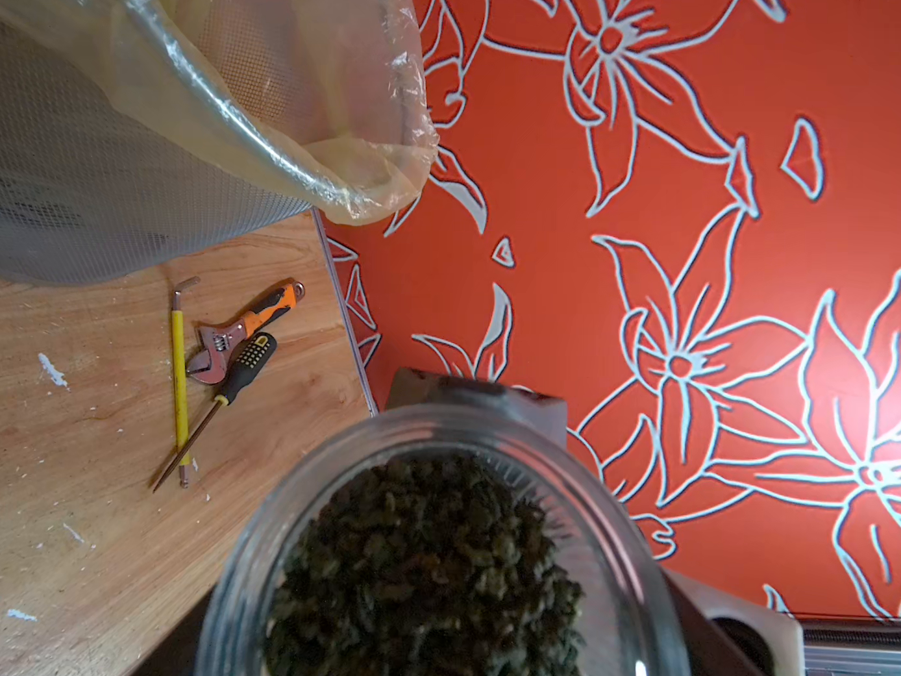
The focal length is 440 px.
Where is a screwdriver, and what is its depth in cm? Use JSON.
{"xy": [257, 352], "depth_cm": 48.9}
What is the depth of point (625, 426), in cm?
64.5
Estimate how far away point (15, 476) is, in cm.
30.6
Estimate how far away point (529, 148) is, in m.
0.62
